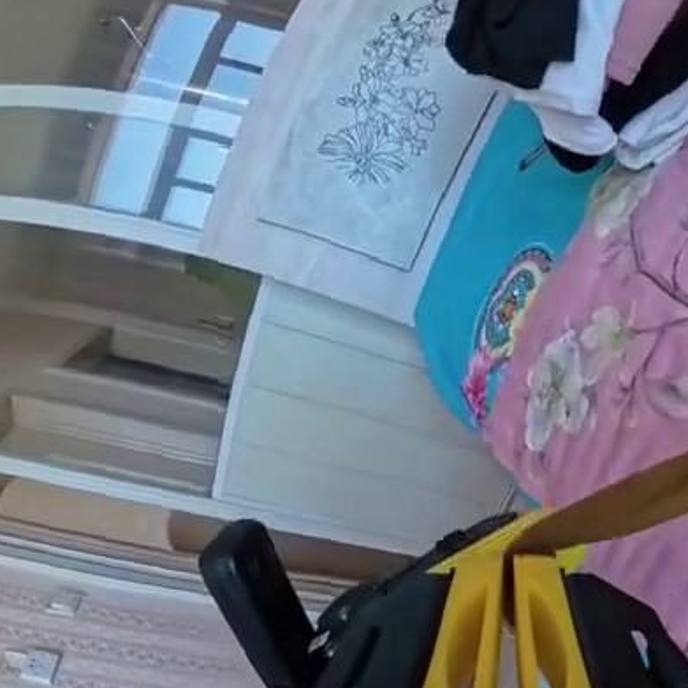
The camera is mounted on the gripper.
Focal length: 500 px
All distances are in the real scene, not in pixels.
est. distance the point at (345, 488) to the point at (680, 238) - 118.0 cm
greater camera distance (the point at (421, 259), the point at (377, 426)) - the point at (377, 426)
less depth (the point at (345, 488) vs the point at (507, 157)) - the point at (507, 157)
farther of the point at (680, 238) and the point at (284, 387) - the point at (284, 387)
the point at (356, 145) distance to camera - 102.4 cm
